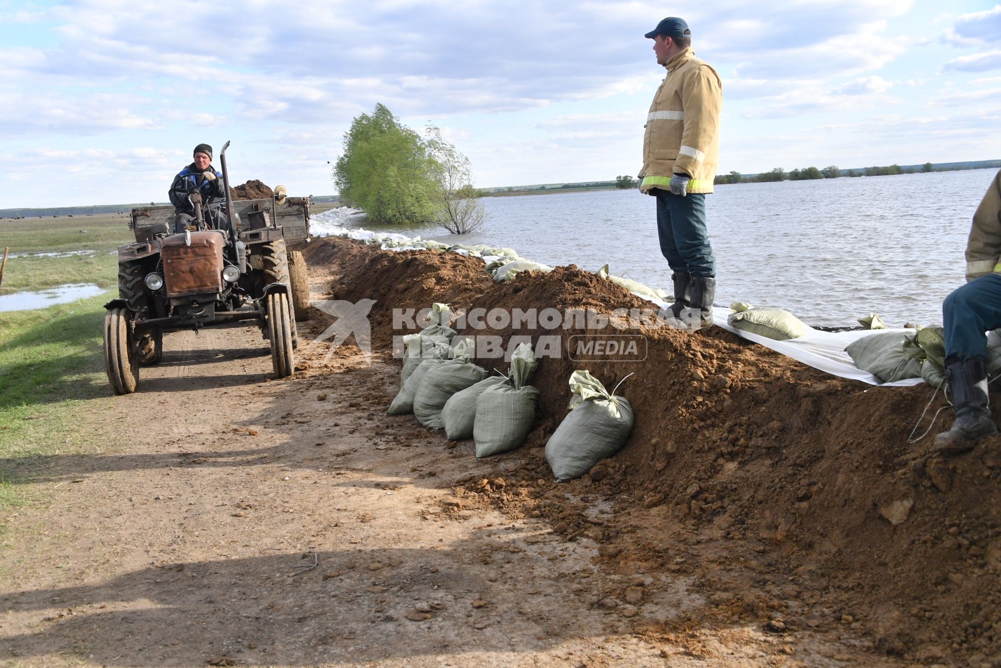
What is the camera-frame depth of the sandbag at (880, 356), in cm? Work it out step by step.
Opposite edges: (847, 352), (924, 353)
True size parallel to the image plane ≈ 40.2 cm
Size in pixels = √((924 - 847)² + (353 - 352)²) = 77 px
Focal length ≈ 720 px
Distance = focal length · true size / size in pixels = 720 · 40.2 / 77 = 375.9 cm
